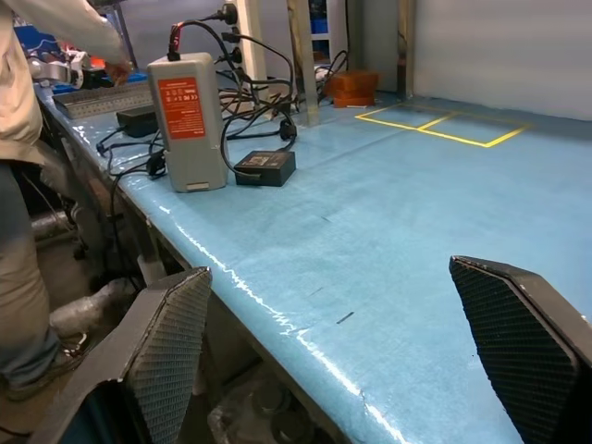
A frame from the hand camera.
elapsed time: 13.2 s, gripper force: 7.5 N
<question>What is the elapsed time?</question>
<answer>13.2 s</answer>
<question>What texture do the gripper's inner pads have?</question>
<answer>They have a fine, ridged or grid-like texture.</answer>
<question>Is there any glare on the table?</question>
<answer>Yes, bright glare along its edge.</answer>
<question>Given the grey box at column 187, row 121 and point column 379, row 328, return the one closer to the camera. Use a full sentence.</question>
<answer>For the grey box at column 187, row 121 versus point column 379, row 328, closer to the camera is point column 379, row 328.</answer>
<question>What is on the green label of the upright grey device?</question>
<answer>The label is red-orange, not green.</answer>
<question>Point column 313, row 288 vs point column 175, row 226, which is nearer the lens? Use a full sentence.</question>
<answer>Point column 313, row 288 and point column 175, row 226 differ in depth, and the closer of them is point column 313, row 288.</answer>
